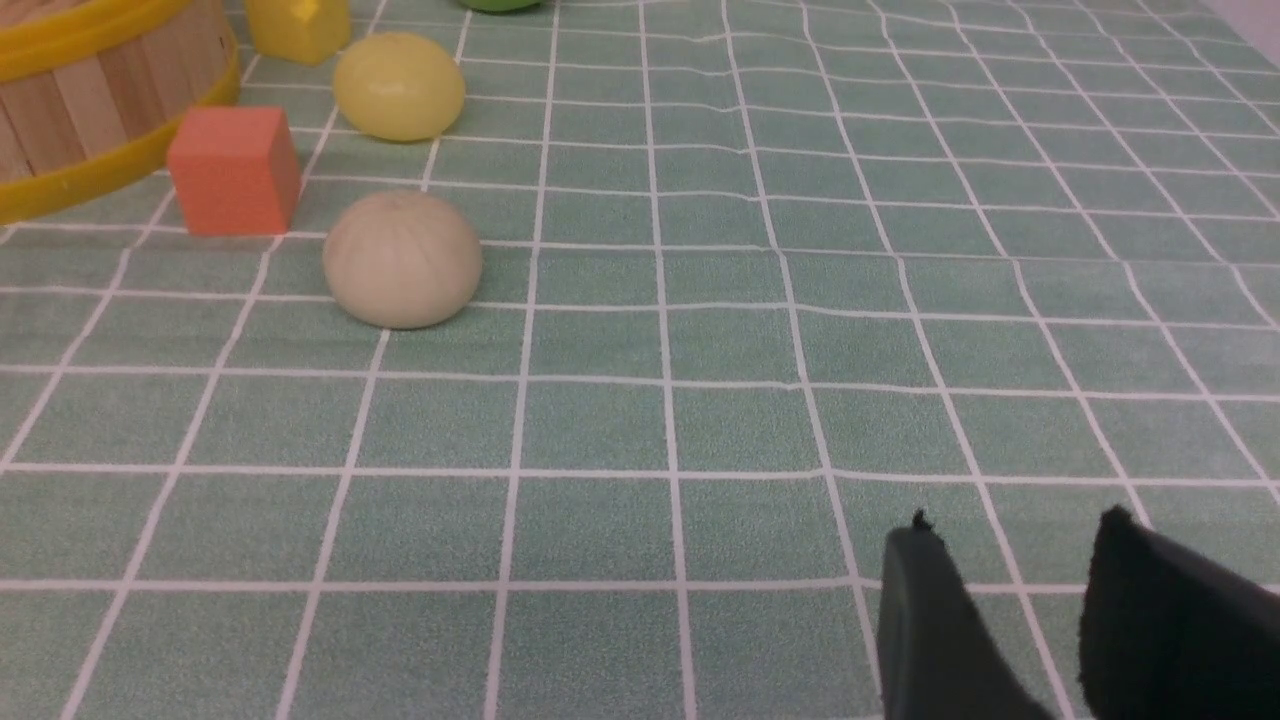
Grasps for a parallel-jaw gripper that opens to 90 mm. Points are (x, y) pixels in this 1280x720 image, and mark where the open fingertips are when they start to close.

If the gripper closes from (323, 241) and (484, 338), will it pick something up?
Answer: Yes

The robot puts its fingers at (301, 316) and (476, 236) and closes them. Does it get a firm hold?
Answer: Yes

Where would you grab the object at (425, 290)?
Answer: [[306, 296], [505, 271]]

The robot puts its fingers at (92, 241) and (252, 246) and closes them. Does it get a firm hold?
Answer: No

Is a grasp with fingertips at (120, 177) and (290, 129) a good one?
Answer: No

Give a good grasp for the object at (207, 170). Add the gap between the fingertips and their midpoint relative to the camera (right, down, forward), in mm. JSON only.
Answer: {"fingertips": [[170, 194], [322, 194]], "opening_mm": 57, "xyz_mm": [-161, -71, 357]}

